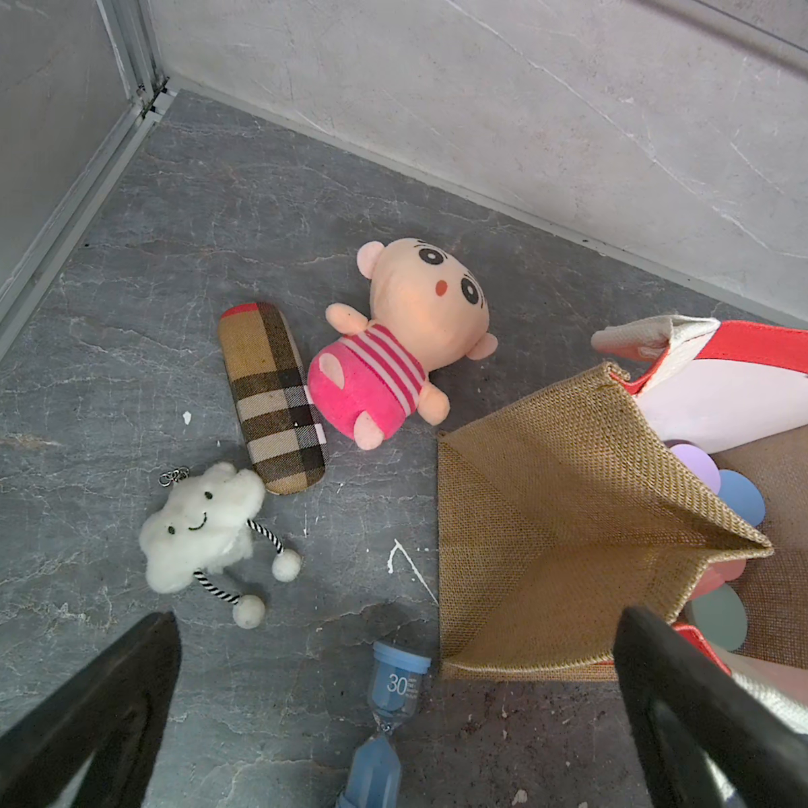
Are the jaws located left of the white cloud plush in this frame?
no

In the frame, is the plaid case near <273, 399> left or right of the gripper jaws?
left

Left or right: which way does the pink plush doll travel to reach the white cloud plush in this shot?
left

